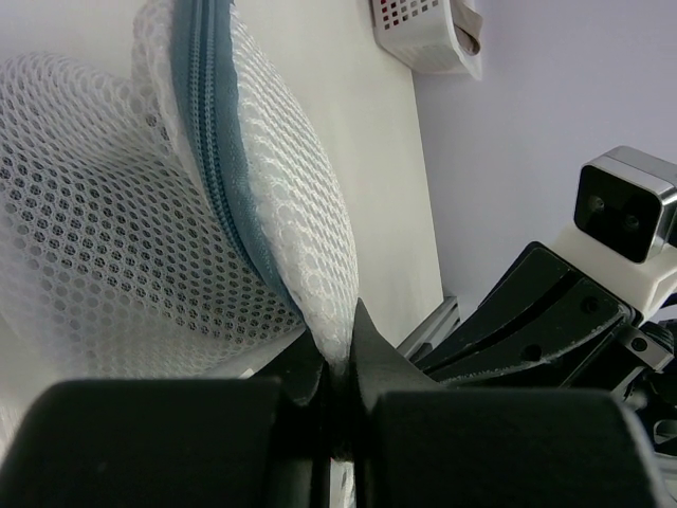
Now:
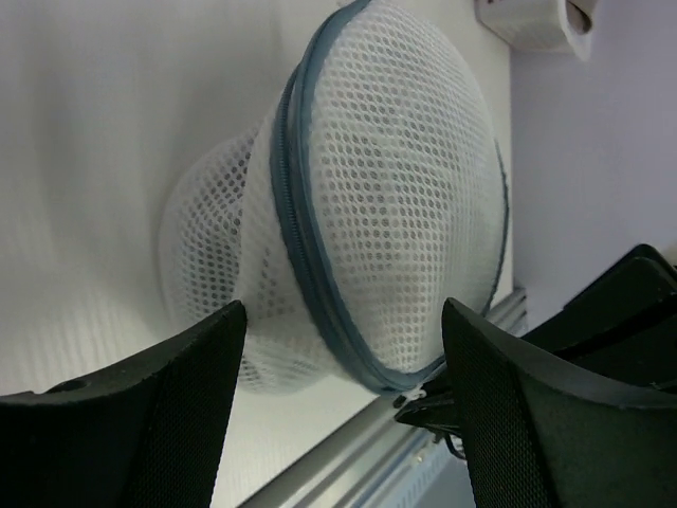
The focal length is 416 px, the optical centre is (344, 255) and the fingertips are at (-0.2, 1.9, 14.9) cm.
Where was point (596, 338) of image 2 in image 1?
[520, 315]
